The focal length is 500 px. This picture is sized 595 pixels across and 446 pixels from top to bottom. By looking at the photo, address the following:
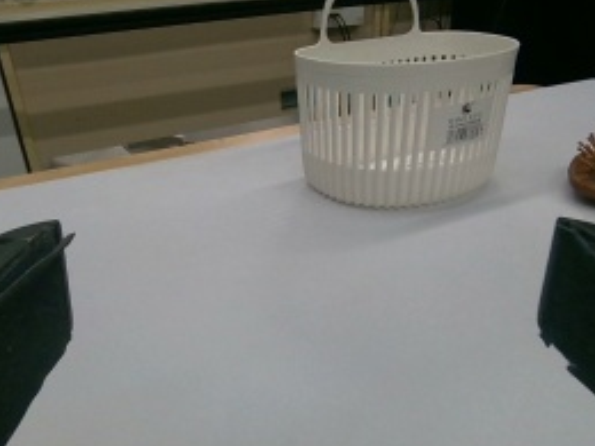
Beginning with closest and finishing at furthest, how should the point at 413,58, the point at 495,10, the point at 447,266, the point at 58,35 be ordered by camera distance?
1. the point at 447,266
2. the point at 413,58
3. the point at 58,35
4. the point at 495,10

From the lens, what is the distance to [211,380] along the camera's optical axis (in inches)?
8.35

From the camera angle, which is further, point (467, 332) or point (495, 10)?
point (495, 10)

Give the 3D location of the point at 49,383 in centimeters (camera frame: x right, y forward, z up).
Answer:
(-10.9, 21.0, -7.1)

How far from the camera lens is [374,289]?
0.272 m

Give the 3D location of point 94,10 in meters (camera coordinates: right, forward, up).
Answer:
(-0.527, 1.228, 0.554)

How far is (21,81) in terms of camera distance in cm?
126.0

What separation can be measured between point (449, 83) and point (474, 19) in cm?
132.3

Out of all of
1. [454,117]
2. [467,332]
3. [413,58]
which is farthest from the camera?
[413,58]

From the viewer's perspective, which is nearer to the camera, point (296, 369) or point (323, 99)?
point (296, 369)

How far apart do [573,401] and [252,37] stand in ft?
4.810

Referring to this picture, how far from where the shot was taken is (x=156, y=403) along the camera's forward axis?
201 mm

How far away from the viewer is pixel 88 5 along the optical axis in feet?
4.065

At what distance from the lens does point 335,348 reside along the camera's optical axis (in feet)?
0.757

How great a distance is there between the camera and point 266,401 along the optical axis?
0.664 ft

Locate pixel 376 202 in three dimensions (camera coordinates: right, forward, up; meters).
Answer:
(0.054, 0.352, 0.015)

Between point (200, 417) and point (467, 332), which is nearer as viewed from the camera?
point (200, 417)

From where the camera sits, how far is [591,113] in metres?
0.550

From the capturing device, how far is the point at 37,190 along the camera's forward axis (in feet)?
1.324

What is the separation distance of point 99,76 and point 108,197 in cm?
111.5

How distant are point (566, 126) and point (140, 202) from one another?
0.417m

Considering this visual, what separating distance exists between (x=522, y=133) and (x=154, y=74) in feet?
3.841

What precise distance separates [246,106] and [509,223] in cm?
135.9
